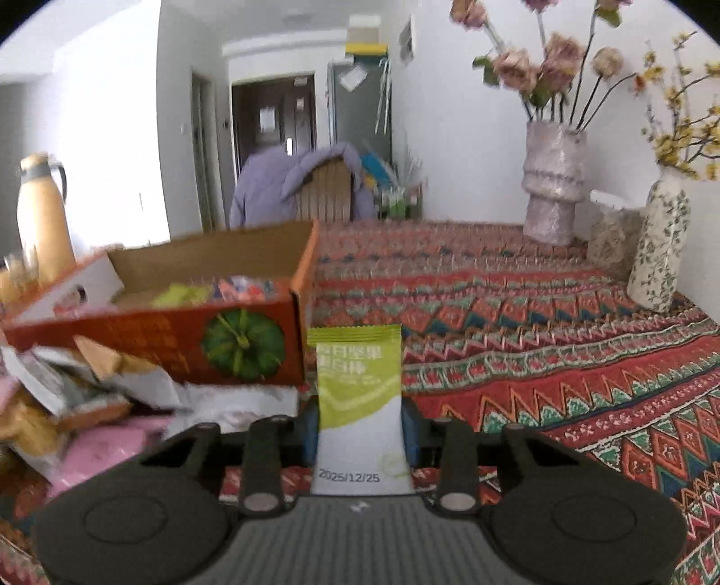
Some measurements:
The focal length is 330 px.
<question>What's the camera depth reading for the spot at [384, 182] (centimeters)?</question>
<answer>~219.0 cm</answer>
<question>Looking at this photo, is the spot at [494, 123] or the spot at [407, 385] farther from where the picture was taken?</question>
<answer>the spot at [494, 123]</answer>
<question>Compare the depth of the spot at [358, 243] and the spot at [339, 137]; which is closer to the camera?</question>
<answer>the spot at [358, 243]</answer>
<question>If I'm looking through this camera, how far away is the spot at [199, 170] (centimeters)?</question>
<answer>~309.9 cm</answer>
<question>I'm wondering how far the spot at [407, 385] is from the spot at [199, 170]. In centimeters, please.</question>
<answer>~382.2 cm</answer>
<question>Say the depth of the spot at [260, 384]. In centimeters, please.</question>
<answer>~22.7 cm</answer>
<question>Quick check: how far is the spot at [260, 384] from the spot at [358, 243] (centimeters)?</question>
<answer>~37.4 cm</answer>
